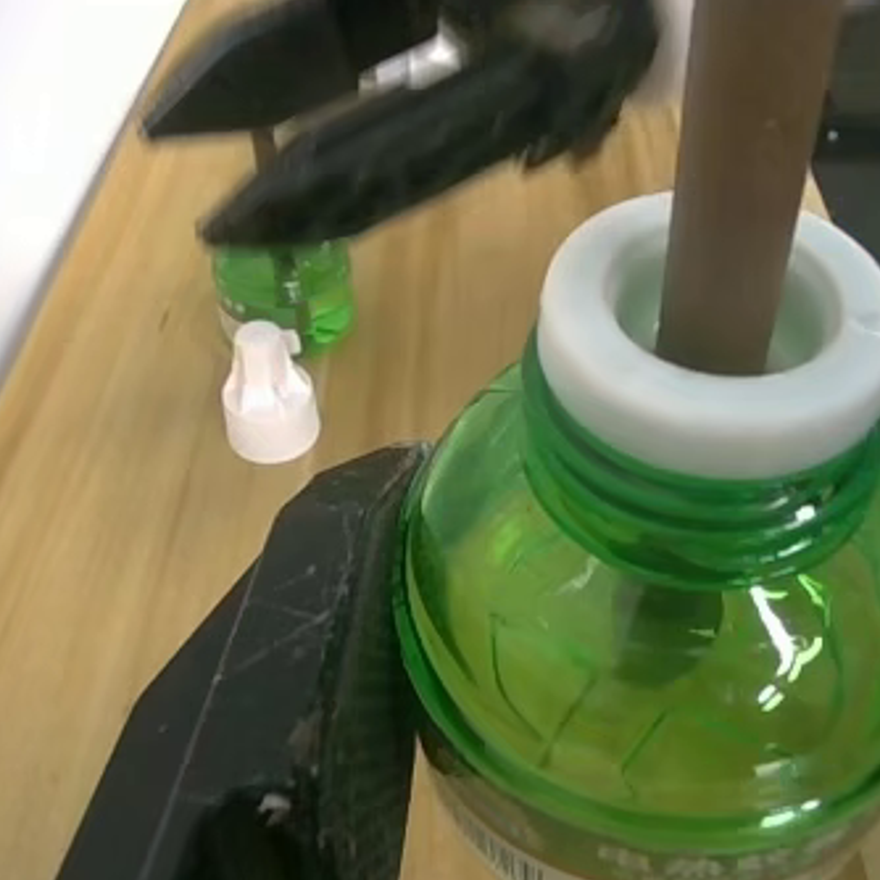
[request] Which is farther away in this picture, the white cap or the liquid bottle? Tell me briefly.
[reply] The white cap is further.
[request] Report the longest visible dimension of the white cap. (Unit: cm) Round it. Tell me briefly.
[reply] My estimate is 4 centimeters.
[request] I'm wondering whether the white cap is less wide than 4.1 centimeters. True or false?
[reply] true
